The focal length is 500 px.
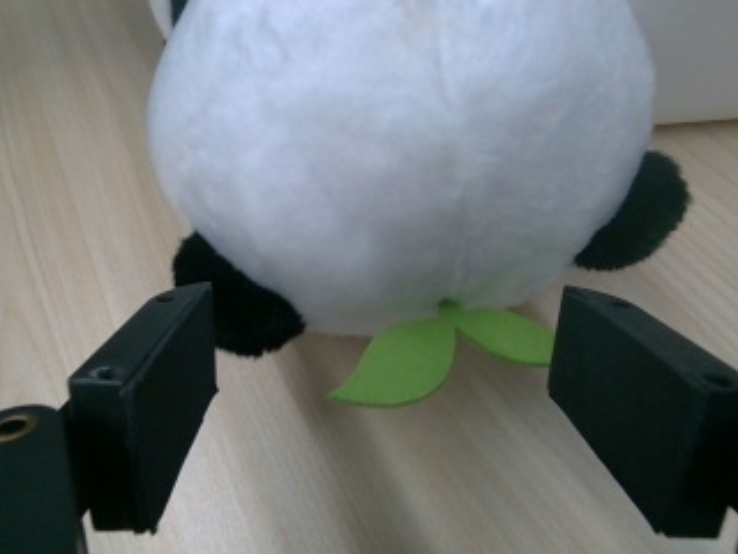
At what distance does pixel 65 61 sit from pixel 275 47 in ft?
0.793

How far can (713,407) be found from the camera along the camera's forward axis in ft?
0.217

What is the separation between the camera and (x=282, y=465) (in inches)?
6.26

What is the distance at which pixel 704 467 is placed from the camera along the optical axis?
69 millimetres

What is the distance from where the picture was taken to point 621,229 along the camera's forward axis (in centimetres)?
14.1

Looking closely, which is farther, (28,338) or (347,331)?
(28,338)

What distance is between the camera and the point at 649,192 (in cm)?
13.9

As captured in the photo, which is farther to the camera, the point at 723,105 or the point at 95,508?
the point at 723,105

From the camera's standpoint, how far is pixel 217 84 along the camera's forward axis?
112 millimetres

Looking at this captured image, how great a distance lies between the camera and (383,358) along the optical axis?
0.129m

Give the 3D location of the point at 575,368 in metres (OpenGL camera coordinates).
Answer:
(0.037, -0.017, -0.093)

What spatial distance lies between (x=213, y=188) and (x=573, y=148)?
3.28 inches

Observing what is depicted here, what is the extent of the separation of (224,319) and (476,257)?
0.067 metres

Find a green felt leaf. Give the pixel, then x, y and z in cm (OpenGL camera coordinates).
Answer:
[423, 352], at (1.4, -1.9, -13.1)

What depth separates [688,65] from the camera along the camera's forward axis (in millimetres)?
194

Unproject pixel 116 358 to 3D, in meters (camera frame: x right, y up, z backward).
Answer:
(-0.035, -0.011, -0.067)

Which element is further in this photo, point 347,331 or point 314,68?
point 347,331

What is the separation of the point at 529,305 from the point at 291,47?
0.125 m
